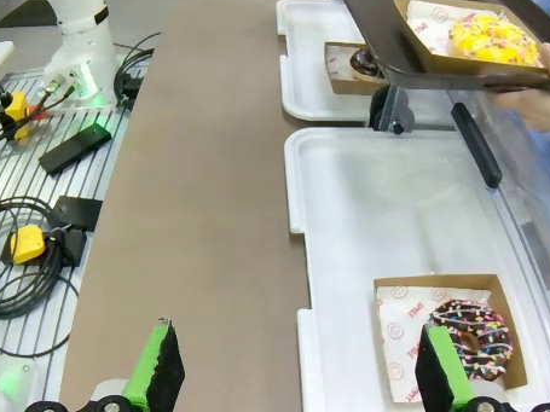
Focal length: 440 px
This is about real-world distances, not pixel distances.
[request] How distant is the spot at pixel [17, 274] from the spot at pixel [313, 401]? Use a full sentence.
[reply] Measured in 3D, the distance from the spot at pixel [313, 401] to the spot at pixel [17, 274] is 52.0 cm.
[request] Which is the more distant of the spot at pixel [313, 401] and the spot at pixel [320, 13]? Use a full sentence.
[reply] Of the two, the spot at pixel [313, 401] and the spot at pixel [320, 13], the farther is the spot at pixel [320, 13].
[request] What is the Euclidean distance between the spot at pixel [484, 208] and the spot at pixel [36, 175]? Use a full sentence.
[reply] The 3D distance between the spot at pixel [484, 208] and the spot at pixel [36, 175] comes to 78.6 cm.
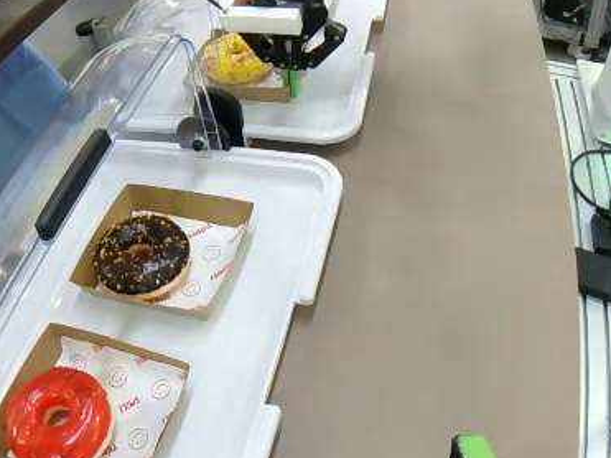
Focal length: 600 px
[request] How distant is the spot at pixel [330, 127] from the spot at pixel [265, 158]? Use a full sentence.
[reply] Measured in 3D, the distance from the spot at pixel [265, 158] to the spot at pixel [330, 127] is 9.5 cm.
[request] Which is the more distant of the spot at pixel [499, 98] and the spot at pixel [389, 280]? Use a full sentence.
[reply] Of the two, the spot at pixel [499, 98] and the spot at pixel [389, 280], the farther is the spot at pixel [499, 98].
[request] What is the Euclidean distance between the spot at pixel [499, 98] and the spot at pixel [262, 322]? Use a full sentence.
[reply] The 3D distance between the spot at pixel [499, 98] and the spot at pixel [262, 322] comes to 43.6 cm.
